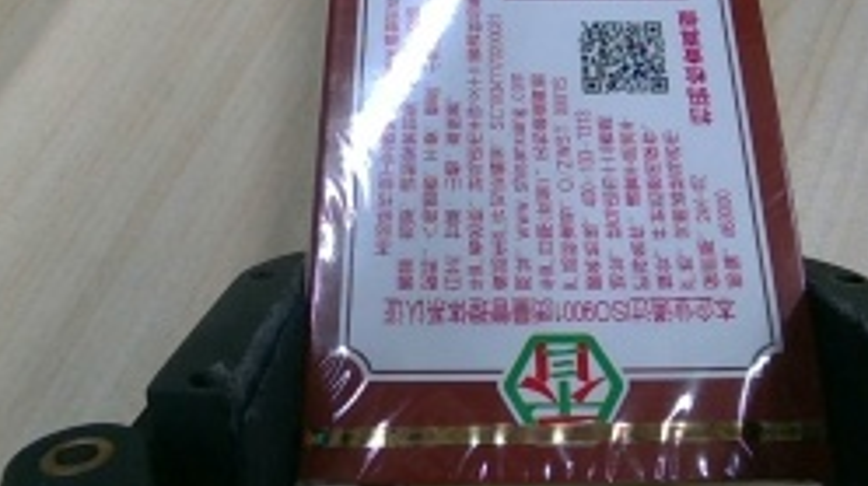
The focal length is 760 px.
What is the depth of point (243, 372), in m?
0.066
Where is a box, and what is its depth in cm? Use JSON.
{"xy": [554, 173], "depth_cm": 8.3}
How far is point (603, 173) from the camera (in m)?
0.084
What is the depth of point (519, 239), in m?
0.081
